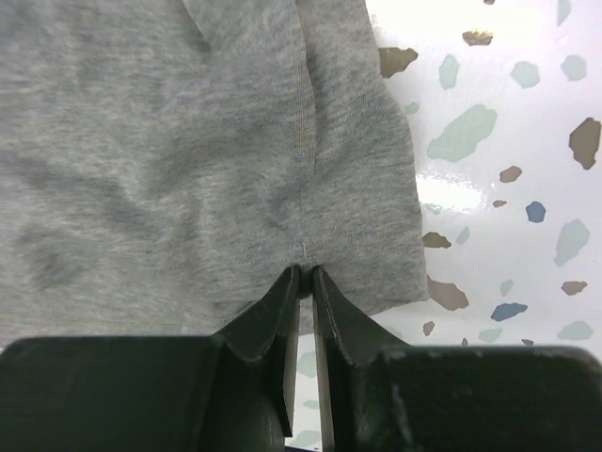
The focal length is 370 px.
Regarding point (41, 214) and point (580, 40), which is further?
point (41, 214)

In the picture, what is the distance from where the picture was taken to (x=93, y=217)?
15.6cm

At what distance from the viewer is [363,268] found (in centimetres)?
16.1

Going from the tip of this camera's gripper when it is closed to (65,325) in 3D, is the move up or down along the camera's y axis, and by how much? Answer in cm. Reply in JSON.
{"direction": "down", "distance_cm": 3.2}

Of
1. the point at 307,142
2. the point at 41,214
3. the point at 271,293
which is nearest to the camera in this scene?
the point at 271,293

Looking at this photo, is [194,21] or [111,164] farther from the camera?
[111,164]

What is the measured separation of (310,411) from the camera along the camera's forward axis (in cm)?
20.7

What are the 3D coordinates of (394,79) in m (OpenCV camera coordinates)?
(0.032, -0.056, 0.137)

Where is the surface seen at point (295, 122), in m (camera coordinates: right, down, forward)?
(-0.004, -0.038, 0.130)

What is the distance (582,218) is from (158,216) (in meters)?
0.177

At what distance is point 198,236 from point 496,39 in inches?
5.42

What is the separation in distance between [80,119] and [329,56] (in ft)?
0.336

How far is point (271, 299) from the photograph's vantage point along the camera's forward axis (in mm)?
106

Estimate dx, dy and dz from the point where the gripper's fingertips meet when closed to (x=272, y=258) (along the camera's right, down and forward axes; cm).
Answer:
(-1.4, -0.6, 1.3)

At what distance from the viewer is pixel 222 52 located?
4.98 inches

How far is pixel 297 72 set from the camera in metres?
0.120

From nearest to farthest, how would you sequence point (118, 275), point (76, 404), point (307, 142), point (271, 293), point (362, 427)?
point (76, 404), point (362, 427), point (271, 293), point (307, 142), point (118, 275)

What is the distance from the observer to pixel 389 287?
165mm

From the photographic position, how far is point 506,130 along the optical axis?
0.140 metres

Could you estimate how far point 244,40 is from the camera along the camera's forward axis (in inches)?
4.81

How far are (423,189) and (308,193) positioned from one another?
0.048 meters

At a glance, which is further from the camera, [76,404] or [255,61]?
[255,61]

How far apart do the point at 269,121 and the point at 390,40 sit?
53 mm

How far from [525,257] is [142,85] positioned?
0.561 feet

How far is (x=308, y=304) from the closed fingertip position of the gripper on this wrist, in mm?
26

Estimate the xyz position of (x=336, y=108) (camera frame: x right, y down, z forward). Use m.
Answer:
(0.010, -0.043, 0.131)

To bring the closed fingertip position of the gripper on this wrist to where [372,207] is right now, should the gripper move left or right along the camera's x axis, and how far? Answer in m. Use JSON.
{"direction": "right", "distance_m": 0.027}
